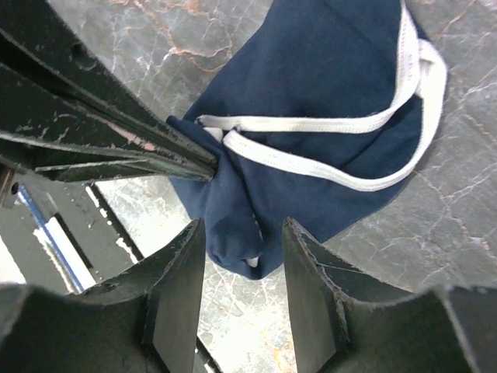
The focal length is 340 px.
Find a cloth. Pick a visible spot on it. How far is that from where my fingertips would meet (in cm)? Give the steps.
Where the fingertips would meet: pixel (244, 225), depth ≈ 15.0 cm
Cloth: pixel (310, 116), depth ≈ 15.9 cm
Ahead = object depth - fingertip depth = 15.9 - 15.0 = 0.9 cm
Right of the fingertips ≈ 3.1 cm
Down from the fingertips ≈ -5.0 cm
Straight-line distance = sqrt(ahead^2 + right^2 + down^2) = sqrt(0.9^2 + 3.1^2 + (-5.0)^2) = 6.0 cm
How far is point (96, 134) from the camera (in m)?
0.124
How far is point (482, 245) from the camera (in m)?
0.142
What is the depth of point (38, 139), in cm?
10.7
